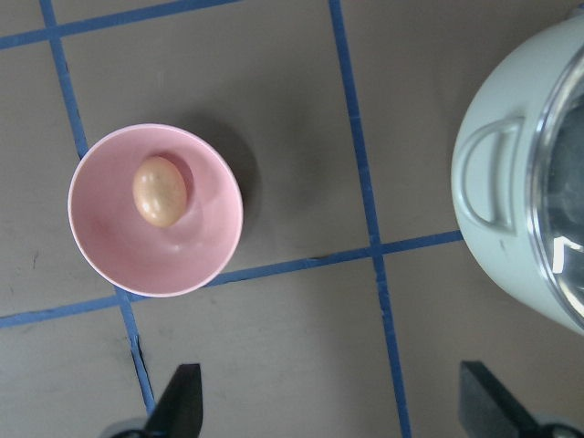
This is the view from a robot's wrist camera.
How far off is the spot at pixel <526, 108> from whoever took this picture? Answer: It's about 10.0 inches away.
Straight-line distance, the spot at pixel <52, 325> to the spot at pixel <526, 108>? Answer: I'd say 16.9 inches.
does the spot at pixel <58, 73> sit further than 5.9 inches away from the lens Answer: Yep.
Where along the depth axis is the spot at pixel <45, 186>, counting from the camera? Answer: I'd say 14.8 inches.
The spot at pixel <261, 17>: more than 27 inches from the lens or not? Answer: Nope.
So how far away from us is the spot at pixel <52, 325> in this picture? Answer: It's about 15.6 inches away.
